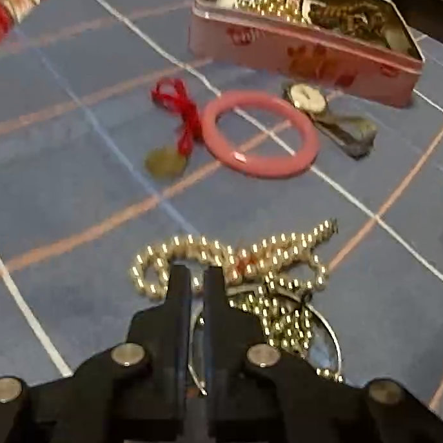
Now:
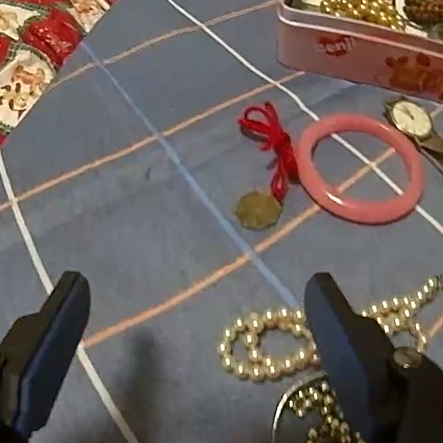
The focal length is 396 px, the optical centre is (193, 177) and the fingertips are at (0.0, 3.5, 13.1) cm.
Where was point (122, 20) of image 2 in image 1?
[49, 11]
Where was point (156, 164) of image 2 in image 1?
[76, 125]
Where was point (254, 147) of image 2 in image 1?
[164, 114]
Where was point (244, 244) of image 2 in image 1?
[153, 189]
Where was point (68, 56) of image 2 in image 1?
out of view
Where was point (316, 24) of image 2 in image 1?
[225, 17]
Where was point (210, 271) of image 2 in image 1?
[122, 209]
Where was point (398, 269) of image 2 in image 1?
[295, 214]
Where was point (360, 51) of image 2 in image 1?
[262, 42]
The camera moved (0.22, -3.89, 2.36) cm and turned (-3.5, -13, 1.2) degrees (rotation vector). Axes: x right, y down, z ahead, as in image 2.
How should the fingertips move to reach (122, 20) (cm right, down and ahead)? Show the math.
Same point in image 1: (49, 11)
Lens distortion: too large to triangulate
Depth by eye ≈ 31.2 cm
Right of the camera ≈ -6.0 cm
Down from the camera ≈ -13.3 cm
Offset = (right, down, depth) − fingertips = (-6.0, -13.3, 31.2) − (0.0, 3.5, 13.1) = (-6.0, -16.8, 18.1) cm
If I closed now, would that point be between the fingertips? no
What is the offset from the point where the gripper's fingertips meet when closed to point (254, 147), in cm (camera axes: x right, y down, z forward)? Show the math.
Same point in image 1: (164, 114)
Lens distortion: small
Without the rotation = (164, 114) rotated by (3.5, 13, -1.2) degrees = (253, 88)
Disparity in y = 88 − 147 = -59 px
Pixels from centre = 88 − 177 = -89 px
Depth = (focal length × move down − pixels from centre × move ahead) ÷ disparity = (396 × (-3.89) − (-89) × 2.36) ÷ (-59) = (-1540.44 − (-210.04)) ÷ (-59) = -1330.4 ÷ (-59) = 22.5 cm
Right of the camera = (x − centre x) × depth ÷ focal length = (254 − 193) × 22.5 ÷ 396 = 3.5 cm
Down from the camera = (y − centre y) × depth ÷ focal length = (147 − 177) × 22.5 ÷ 396 = -1.7 cm
Offset = (right, down, depth) − fingertips = (3.5, -1.7, 22.5) − (0.0, 3.5, 13.1) = (3.5, -5.2, 9.4) cm
If I closed now, would that point be between the fingertips? no
